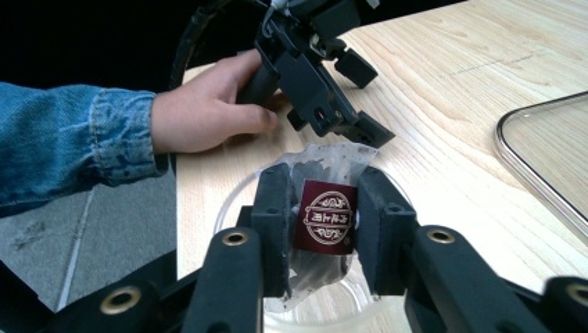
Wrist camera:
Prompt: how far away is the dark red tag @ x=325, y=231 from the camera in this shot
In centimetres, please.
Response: Somewhere near 9.0 cm.

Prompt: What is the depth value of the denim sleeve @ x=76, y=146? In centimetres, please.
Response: Estimated at 21.4 cm.

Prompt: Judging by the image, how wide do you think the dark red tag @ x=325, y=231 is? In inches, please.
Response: I'd estimate 0.7 in.

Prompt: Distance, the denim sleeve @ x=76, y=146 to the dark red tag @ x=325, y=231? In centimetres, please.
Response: It comes to 20.8 cm.

